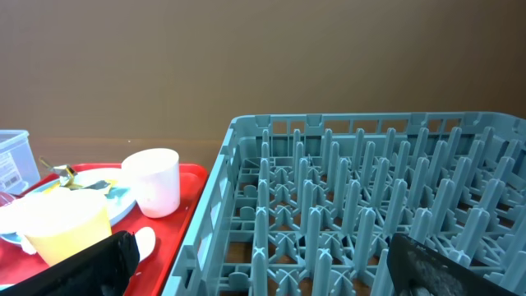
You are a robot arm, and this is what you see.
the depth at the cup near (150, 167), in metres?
0.370m

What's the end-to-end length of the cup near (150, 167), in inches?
3.8in

